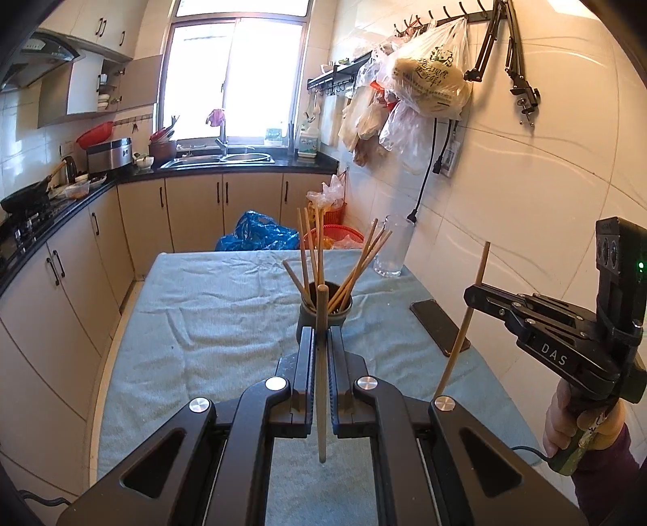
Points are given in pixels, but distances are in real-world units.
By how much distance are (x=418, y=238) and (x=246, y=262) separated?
0.579m

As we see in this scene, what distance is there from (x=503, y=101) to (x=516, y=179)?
217 millimetres

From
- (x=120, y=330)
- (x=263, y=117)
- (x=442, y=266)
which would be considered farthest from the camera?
(x=263, y=117)

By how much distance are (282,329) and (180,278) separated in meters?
0.282

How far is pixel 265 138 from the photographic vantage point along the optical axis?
1.741 metres

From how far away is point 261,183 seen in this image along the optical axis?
55.11 inches

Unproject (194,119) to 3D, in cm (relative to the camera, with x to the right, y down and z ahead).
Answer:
(-100.0, -118.2, 151.6)

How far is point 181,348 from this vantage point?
0.360m

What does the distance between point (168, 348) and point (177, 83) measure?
6.719 ft

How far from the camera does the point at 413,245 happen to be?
85.4 centimetres

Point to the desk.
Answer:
(202, 308)

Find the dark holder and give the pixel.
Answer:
(338, 322)

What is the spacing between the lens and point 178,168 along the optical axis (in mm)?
1198

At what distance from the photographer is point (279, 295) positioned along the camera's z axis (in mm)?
519

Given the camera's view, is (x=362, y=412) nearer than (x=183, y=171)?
Yes

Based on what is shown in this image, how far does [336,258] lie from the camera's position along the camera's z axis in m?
0.688

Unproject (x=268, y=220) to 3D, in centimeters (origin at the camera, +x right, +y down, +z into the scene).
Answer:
(-22.0, -20.5, 100.4)

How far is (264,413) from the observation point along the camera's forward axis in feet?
0.211
